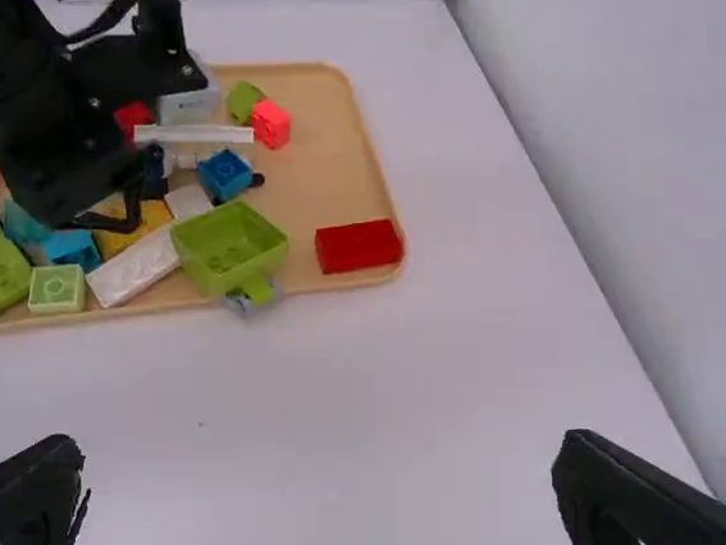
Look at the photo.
Fingertips to the wooden tray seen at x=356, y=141, what's the distance?
Answer: The gap is 0.428 m.
Verify: TCP axis passes within 0.05 m of the red brick.
Answer: No.
Tell me the distance between the camera and the red brick.
Answer: 0.398 m.
